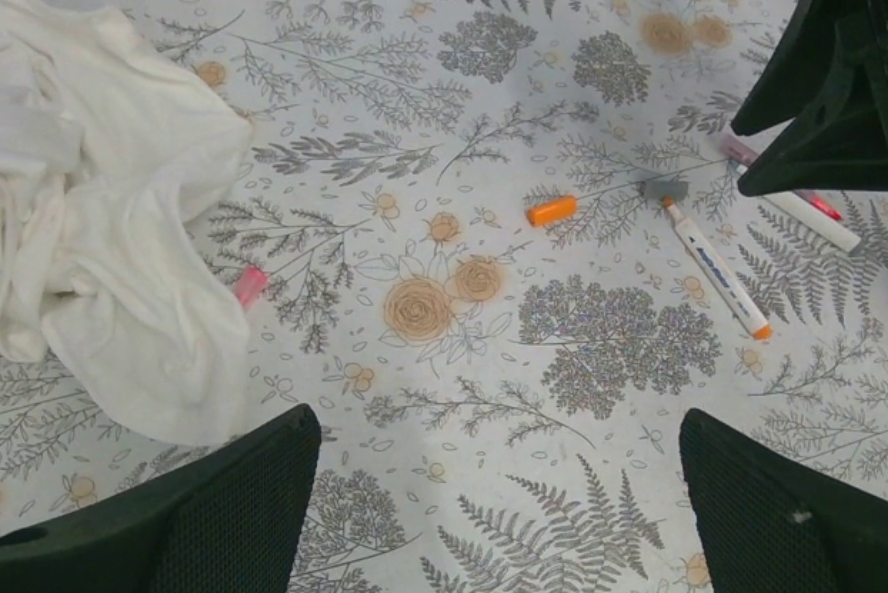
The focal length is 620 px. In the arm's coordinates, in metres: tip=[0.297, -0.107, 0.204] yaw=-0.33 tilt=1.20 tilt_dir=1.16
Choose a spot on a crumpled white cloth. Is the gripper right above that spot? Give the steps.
Crumpled white cloth: at (60, 207)
Going straight down, the gripper lands at: (436, 486)
Offset right in the image ≈ -0.180 m
Offset up in the image ≈ 0.116 m
Image right, in the arm's axes = (cos(yaw), sin(yaw)) = (cos(-0.33), sin(-0.33)) = (0.946, -0.324)
Image up, in the arm's axes = (-sin(yaw), cos(yaw)) = (0.324, 0.946)
Move = offset right × image right + offset up × image up = -0.180 × (0.946, -0.324) + 0.116 × (0.324, 0.946) = (-0.133, 0.168) m
Target = tip + move = (0.297, -0.107) + (-0.133, 0.168) = (0.164, 0.061) m
Length of the move = √((-0.133)² + 0.168²) = 0.214 m
Lined up (within 0.02 m)? 0.214 ≥ 0.02, so no
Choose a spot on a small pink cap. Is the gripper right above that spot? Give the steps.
Small pink cap: at (250, 285)
Going straight down, the gripper lands at: (436, 486)
Offset right in the image ≈ -0.106 m
Offset up in the image ≈ 0.105 m
Image right, in the arm's axes = (cos(yaw), sin(yaw)) = (cos(-0.33), sin(-0.33)) = (0.946, -0.324)
Image up, in the arm's axes = (-sin(yaw), cos(yaw)) = (0.324, 0.946)
Move = offset right × image right + offset up × image up = -0.106 × (0.946, -0.324) + 0.105 × (0.324, 0.946) = (-0.066, 0.134) m
Target = tip + move = (0.297, -0.107) + (-0.066, 0.134) = (0.231, 0.027) m
Length of the move = √((-0.066)² + 0.134²) = 0.149 m
Lined up (within 0.02 m)? 0.149 ≥ 0.02, so no
